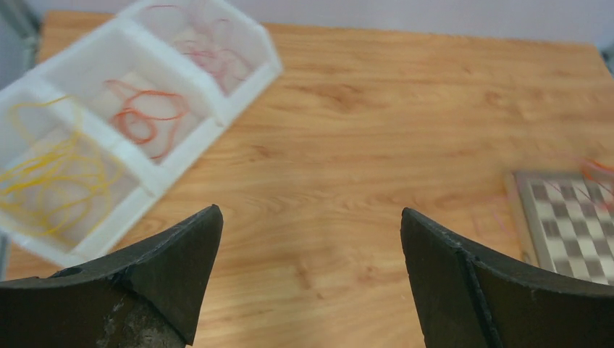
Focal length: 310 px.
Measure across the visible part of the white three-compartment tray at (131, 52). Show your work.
Real size: about 18.8 cm
Opposite edges: (56, 55), (180, 175)
Apparent size = sqrt((180 - 56)^2 + (175 - 55)^2) = 173 px
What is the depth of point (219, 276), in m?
0.379
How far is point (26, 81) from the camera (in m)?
0.330
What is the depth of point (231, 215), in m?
0.408
